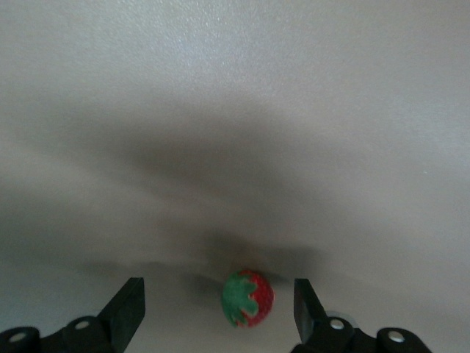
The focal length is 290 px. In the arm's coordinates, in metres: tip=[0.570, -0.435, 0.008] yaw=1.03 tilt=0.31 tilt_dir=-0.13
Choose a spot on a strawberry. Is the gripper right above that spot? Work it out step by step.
Strawberry: pixel (247, 294)
Where the gripper would land: (219, 287)
Gap right in the picture: about 0.014 m
Gap up in the picture: about 0.004 m
Picture right, in the arm's axes = (cos(yaw), sin(yaw)) = (cos(1.03), sin(1.03)) = (0.515, 0.857)
Picture up, in the arm's axes = (-sin(yaw), cos(yaw)) = (-0.857, 0.515)
Move = gap right * picture right + gap up * picture up = 0.014 * (0.515, 0.857) + 0.004 * (-0.857, 0.515) = (0.004, 0.014) m
New position = tip + move = (0.570, -0.435) + (0.004, 0.014) = (0.574, -0.421) m
Distance to move = sqrt(0.004^2 + 0.014^2) = 0.015 m
Lined up (within 0.02 m)? 0.015 < 0.02, so yes
